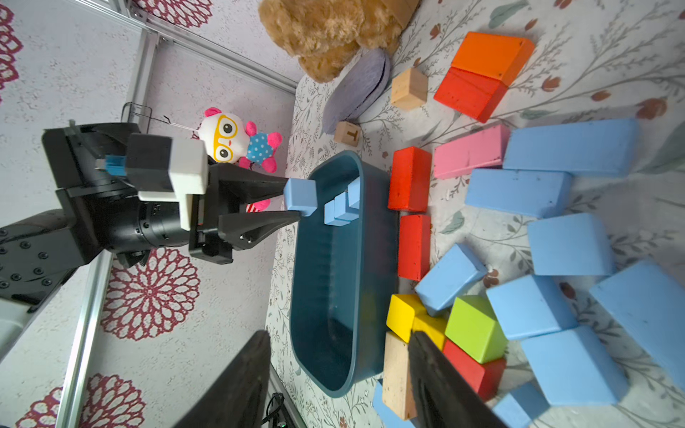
The teal tray @ (346, 257) and the green cube @ (474, 330) differ in distance from the gripper's fingertips, and the closer object is the green cube.
Vertical direction in the photo, the green cube @ (474, 330) to the red-orange block @ (410, 179): up.
Compared with the red-orange block @ (410, 179), the teal tray @ (346, 257) is, in distance from the camera, farther.
The teal tray @ (346, 257) is the target; the vertical direction the light-blue block @ (579, 375) needs to travel in the image is up.
Horizontally in the image, the light-blue block @ (579, 375) is, relative to the red-orange block @ (410, 179), to the right.
Against the teal tray @ (346, 257), in depth from the camera, the light-blue block @ (579, 375) is closer.
